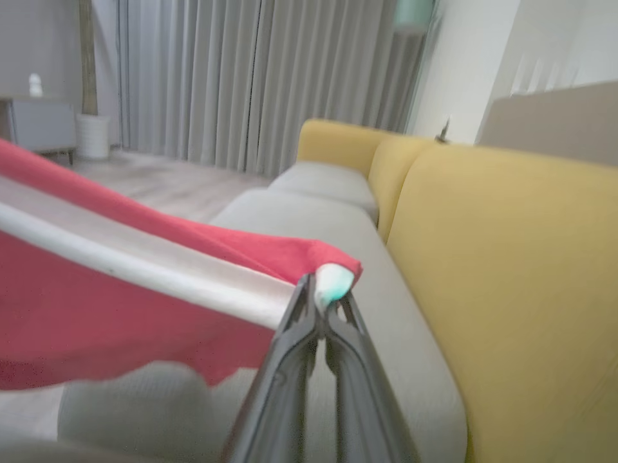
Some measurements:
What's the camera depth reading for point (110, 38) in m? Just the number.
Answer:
3.11
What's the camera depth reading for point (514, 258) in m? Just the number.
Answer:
0.46
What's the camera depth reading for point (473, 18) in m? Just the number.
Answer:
1.80
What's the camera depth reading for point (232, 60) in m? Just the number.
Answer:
3.19
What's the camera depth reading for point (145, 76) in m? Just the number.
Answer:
3.30
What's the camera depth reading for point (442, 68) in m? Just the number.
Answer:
2.24
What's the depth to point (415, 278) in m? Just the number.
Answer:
0.87
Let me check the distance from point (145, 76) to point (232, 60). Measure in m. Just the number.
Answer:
0.90
